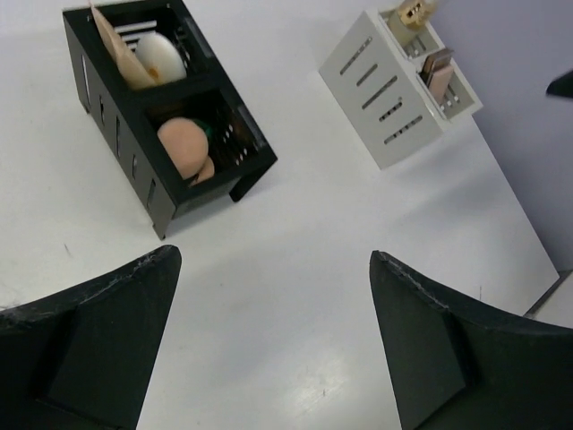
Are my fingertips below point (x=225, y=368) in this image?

no

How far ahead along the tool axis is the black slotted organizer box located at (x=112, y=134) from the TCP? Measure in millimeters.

about 196 millimeters

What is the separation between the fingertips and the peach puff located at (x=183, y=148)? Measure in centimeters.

about 21.7 centimeters

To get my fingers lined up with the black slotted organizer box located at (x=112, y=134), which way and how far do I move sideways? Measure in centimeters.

left by 16.6 centimeters

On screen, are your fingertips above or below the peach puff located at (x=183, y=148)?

below

